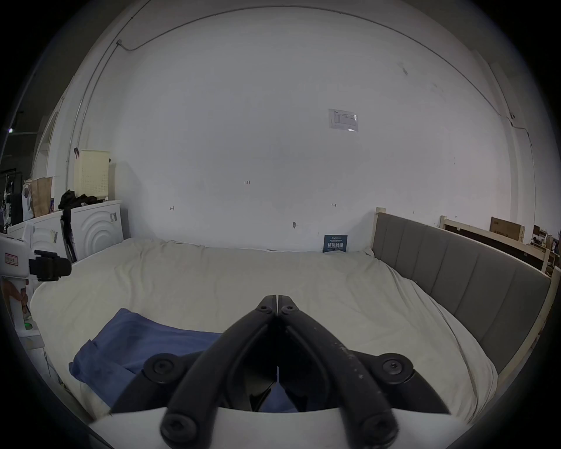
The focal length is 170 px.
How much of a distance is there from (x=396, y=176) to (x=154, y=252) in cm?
183.1

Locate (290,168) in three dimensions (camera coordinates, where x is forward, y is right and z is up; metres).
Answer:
(1.083, 0.066, 0.383)

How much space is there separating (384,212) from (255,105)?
1.20m

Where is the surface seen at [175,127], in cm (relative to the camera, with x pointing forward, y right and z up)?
(103.0, -86.5, 79.9)

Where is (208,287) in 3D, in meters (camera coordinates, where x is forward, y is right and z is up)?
(0.618, -0.301, -0.258)

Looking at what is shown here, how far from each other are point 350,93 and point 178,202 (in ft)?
5.24

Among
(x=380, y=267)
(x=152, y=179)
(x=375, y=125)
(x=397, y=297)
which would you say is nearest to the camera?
(x=397, y=297)

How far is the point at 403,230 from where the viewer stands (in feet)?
2.38

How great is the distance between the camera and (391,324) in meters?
0.40

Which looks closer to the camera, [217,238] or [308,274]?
[308,274]

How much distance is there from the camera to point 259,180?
3.627 feet

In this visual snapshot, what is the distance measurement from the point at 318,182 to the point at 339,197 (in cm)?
18.7

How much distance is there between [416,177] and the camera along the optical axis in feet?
3.41

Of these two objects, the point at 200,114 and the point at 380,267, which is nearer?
the point at 380,267

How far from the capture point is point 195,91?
3.156ft

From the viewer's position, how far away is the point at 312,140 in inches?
40.88

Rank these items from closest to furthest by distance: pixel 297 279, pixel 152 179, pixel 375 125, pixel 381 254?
pixel 297 279 → pixel 381 254 → pixel 375 125 → pixel 152 179

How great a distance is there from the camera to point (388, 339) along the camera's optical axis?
345 millimetres

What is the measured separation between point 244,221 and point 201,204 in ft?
1.18

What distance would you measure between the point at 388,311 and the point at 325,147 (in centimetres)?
103.2

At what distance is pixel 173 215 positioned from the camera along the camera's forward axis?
1172 millimetres

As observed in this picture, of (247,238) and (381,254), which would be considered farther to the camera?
(247,238)

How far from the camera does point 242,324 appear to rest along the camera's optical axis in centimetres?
7.2
